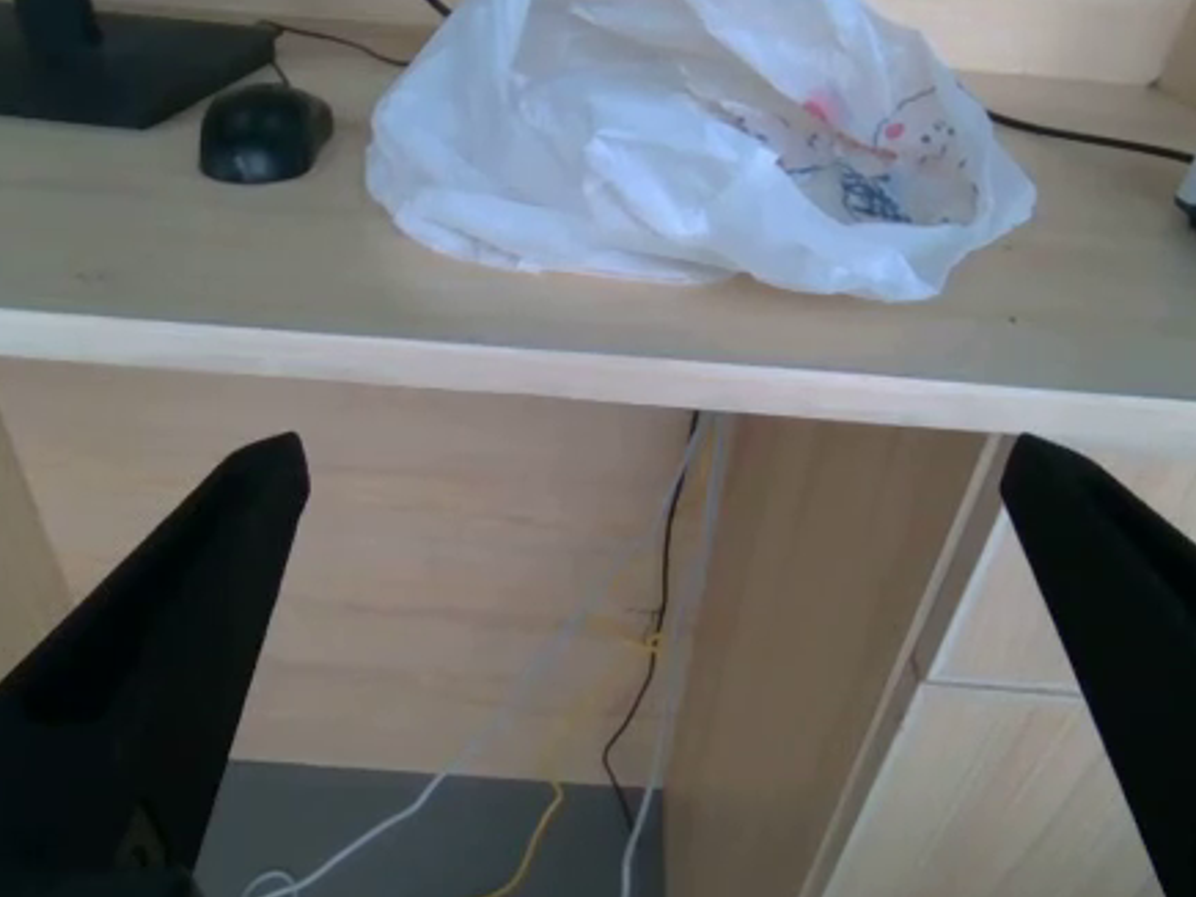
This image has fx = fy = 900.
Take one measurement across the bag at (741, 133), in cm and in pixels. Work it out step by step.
True span ≈ 27.4 cm
Opposite edges: (378, 104), (1011, 156)
Apparent span = √((1011 − 378)² + (156 − 104)²) = 635 px
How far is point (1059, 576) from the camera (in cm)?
11.4
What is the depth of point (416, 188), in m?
0.355
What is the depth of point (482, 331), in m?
0.303
